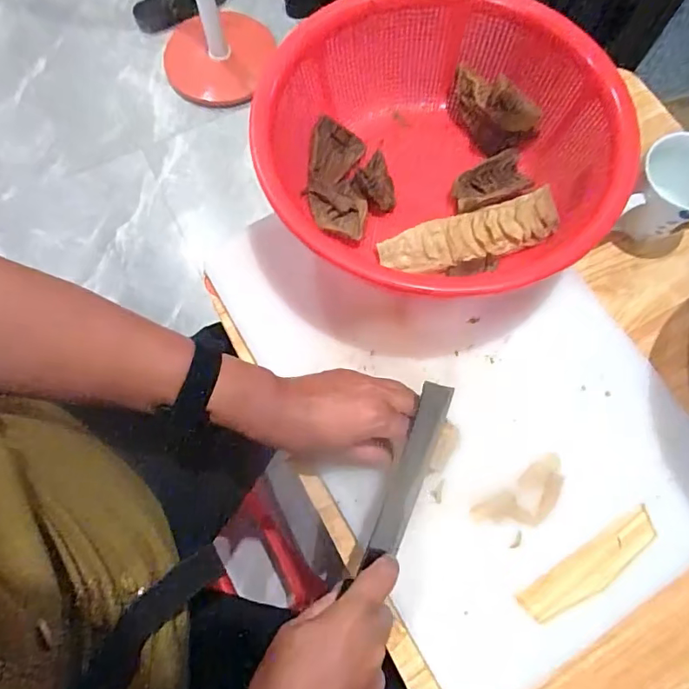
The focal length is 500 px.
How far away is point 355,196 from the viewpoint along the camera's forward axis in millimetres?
506

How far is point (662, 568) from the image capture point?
439mm

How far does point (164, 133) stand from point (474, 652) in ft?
3.983

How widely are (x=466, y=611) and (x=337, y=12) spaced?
546 millimetres

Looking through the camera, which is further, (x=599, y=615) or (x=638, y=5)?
(x=638, y=5)

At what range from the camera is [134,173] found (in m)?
1.209

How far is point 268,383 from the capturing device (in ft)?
1.261

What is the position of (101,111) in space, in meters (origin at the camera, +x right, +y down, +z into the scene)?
(-0.602, -0.577, 1.247)

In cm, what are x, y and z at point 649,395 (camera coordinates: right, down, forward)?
(29.2, 4.9, 47.6)

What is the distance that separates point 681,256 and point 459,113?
0.918 feet

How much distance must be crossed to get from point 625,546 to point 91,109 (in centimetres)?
142.0

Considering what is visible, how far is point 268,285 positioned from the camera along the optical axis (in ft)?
1.714

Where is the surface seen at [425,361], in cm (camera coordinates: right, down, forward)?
(7.8, 1.6, 48.2)

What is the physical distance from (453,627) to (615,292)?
359 mm

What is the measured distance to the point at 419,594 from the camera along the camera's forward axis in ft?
1.390

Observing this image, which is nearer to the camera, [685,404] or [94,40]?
[685,404]

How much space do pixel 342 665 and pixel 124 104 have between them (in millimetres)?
1330

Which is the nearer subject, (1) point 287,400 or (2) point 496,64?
(1) point 287,400

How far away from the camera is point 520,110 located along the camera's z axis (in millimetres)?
503

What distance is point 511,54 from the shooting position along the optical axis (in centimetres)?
49.9

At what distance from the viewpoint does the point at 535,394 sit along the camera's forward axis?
0.474 meters

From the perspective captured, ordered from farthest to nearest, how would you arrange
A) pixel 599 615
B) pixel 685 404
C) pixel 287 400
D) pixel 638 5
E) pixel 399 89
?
pixel 638 5
pixel 399 89
pixel 685 404
pixel 599 615
pixel 287 400

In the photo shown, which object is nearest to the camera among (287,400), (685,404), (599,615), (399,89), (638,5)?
(287,400)
